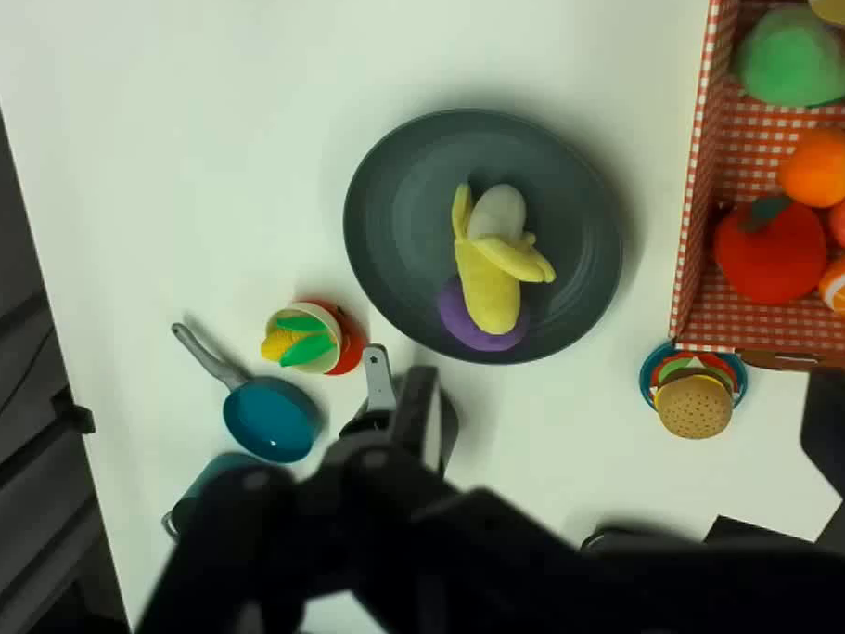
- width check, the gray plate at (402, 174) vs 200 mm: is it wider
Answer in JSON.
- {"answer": true}
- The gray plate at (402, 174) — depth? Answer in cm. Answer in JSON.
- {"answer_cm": 61.5}
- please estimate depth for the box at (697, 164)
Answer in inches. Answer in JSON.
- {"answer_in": 18.3}
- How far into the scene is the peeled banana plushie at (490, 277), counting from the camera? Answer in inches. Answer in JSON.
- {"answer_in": 22.1}
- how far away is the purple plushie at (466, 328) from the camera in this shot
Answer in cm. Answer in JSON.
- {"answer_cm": 61.2}
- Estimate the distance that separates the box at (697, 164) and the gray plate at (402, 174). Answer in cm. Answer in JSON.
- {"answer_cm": 26.8}
